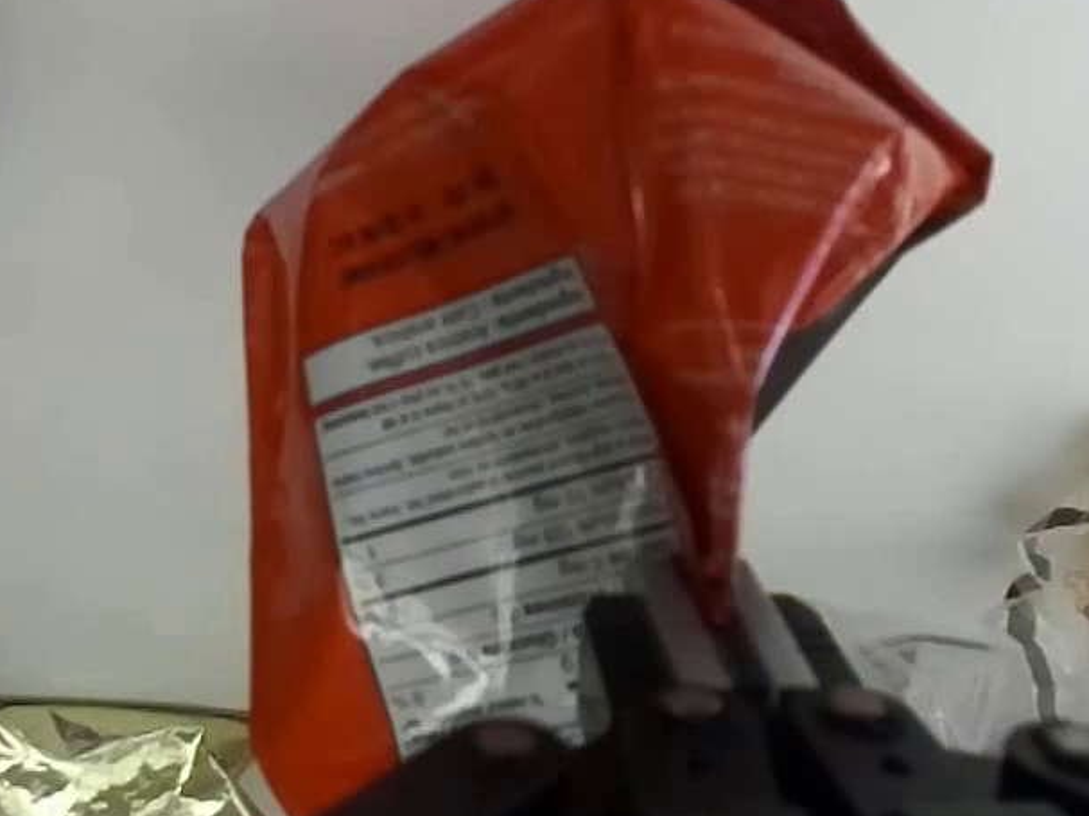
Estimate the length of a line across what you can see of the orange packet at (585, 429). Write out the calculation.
Actual size ≈ 8.0 cm
Endpoints: (321, 153), (729, 580)
Apparent size = √((729 - 321)² + (580 - 153)²) = 591 px
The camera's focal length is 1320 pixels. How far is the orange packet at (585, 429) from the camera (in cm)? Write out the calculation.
Distance from the camera = focal length × actual size / apparent size = 1320 × 8.0 / 591 = 17.9 cm
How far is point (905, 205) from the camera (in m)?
0.156
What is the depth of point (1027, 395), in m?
0.410
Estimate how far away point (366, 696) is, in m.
0.175
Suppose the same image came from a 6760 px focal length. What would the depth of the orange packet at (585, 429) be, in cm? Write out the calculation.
Distance from the camera = focal length × actual size / apparent size = 6760 × 8.0 / 591 = 91.5 cm
